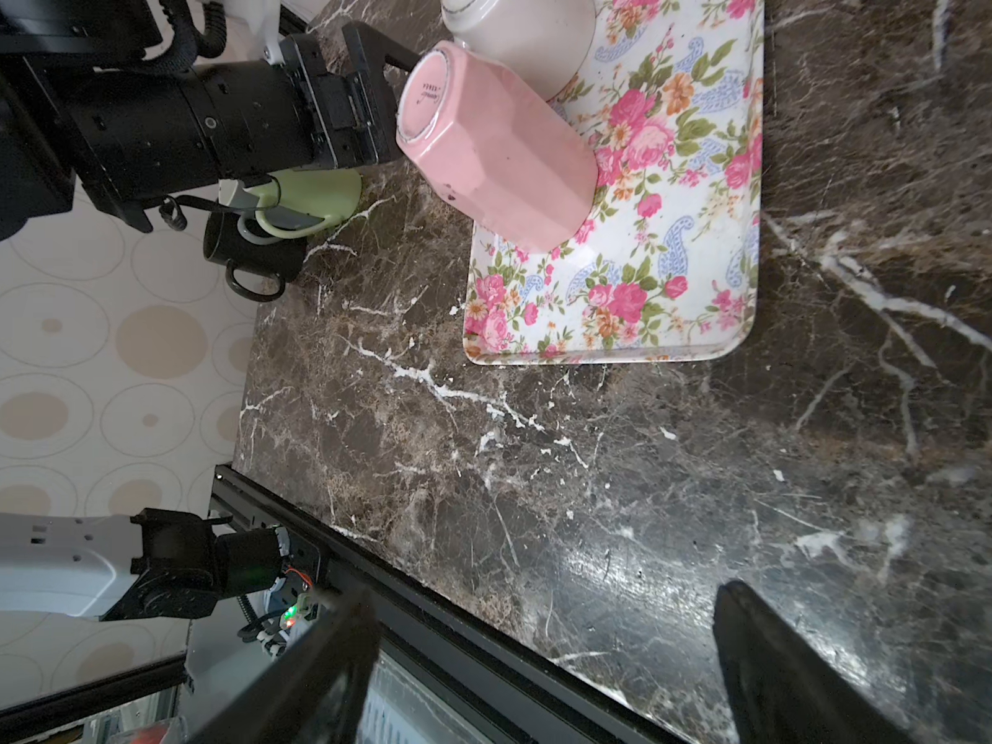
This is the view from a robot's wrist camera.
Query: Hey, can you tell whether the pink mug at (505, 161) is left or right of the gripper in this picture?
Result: left
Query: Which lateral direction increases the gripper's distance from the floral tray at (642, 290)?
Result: left
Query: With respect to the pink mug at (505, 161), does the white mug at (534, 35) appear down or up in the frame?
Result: up
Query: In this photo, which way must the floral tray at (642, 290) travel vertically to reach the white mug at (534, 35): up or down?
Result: up
